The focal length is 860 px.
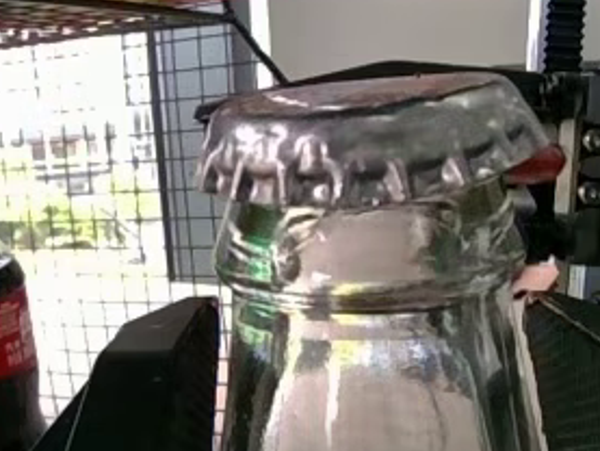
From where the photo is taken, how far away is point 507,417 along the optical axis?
8.3 cm

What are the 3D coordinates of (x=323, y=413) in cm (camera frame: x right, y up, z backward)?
(0.2, -1.9, -8.4)

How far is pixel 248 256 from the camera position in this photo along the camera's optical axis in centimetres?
8.7

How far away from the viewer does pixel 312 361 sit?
0.085 metres

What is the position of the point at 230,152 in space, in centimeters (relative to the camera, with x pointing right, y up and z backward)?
(-0.7, 0.7, -8.6)

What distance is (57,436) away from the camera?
3.02 inches

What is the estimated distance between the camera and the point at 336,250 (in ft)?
0.274

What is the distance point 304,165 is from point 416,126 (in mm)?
11

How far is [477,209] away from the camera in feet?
0.277

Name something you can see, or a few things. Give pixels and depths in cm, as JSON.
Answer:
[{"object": "crown cap", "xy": [373, 133], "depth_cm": 8.2}]

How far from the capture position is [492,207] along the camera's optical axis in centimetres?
8.5

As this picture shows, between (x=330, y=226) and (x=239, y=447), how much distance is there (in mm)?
25

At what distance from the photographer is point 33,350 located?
1.195 ft

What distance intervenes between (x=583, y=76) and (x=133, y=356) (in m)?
0.109
